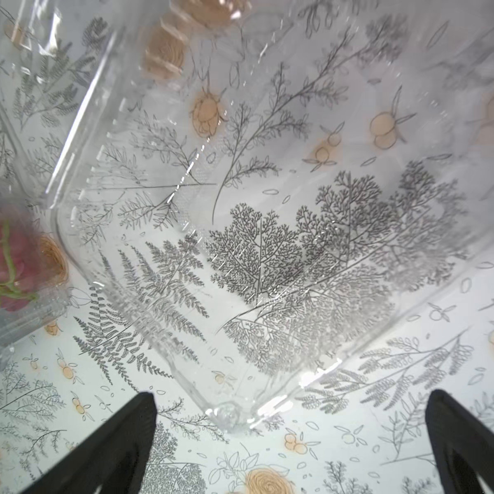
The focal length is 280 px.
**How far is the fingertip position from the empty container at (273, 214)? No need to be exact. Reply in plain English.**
Straight-line range from the fingertips to the empty container at (273, 214): 92 millimetres.

